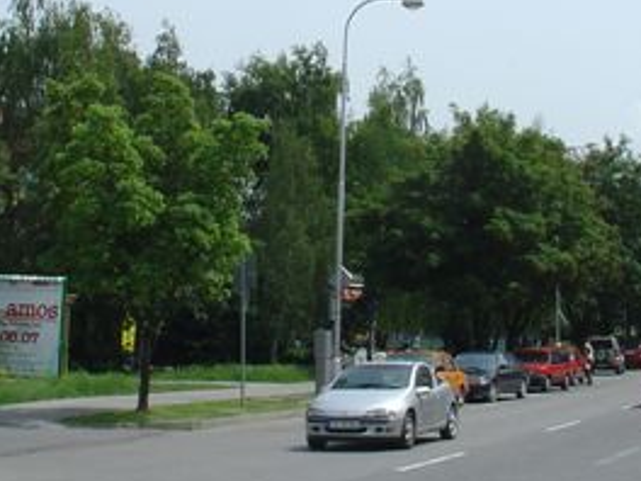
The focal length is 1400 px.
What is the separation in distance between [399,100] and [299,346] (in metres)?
16.3

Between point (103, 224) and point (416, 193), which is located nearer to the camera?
point (103, 224)

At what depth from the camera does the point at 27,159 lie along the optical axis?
52609mm

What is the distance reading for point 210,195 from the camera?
95.6 ft

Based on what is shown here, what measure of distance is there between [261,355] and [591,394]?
1657cm

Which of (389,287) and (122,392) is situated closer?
(122,392)

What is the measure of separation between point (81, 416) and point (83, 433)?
2959 mm

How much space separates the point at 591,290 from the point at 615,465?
195ft

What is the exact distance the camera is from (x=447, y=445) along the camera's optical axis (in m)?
23.4

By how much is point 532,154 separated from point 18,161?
69.5 ft

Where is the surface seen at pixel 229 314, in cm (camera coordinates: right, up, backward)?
(-379, -307, -5810)

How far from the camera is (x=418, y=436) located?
24.6m

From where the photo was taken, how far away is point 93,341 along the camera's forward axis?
51200 mm

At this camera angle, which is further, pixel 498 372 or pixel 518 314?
pixel 518 314

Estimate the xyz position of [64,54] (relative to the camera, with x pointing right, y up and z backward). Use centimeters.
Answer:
(-975, 707, -5259)

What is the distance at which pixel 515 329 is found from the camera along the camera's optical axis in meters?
66.9

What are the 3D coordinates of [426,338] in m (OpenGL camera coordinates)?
(5.90, -5.49, -78.80)

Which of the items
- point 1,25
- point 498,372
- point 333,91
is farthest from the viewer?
point 333,91

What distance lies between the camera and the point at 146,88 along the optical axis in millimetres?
31234

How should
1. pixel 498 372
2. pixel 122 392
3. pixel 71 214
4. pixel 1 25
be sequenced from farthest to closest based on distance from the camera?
pixel 1 25 → pixel 498 372 → pixel 122 392 → pixel 71 214

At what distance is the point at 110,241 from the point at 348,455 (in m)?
9.11

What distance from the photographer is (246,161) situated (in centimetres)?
2912

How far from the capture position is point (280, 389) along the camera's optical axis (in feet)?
142
